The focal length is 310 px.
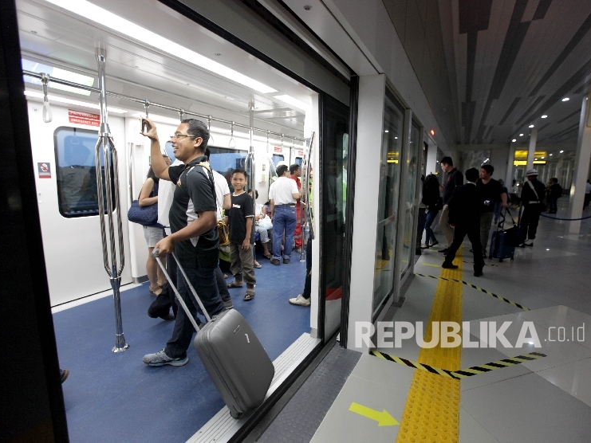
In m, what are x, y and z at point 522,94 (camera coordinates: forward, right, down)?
(9.66, 7.34, -4.10)

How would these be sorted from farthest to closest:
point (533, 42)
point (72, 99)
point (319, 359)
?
1. point (533, 42)
2. point (72, 99)
3. point (319, 359)

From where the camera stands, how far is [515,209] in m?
16.1

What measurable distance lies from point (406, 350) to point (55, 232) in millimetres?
4547

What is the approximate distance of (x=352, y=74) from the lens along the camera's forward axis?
276cm

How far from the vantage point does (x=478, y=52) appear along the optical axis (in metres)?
6.67

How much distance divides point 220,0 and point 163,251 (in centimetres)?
169

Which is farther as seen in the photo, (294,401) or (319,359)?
(319,359)

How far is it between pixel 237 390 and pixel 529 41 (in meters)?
8.03

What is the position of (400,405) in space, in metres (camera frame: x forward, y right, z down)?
(2.34, 0.81, 1.42)

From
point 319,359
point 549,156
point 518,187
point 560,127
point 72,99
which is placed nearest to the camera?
point 319,359

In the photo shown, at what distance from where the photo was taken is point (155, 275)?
4.51 meters

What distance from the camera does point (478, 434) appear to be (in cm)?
205

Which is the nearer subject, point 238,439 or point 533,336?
point 238,439

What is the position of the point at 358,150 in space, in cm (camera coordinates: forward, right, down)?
(284, 59, -65)

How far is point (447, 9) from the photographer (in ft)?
16.5

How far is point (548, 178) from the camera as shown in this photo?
110 feet

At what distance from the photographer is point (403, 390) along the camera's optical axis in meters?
2.51

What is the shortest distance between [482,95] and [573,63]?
318cm

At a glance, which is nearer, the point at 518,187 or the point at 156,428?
the point at 156,428

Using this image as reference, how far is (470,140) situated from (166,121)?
21.9 metres

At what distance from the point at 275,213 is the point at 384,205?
9.53 ft

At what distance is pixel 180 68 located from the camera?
116 inches
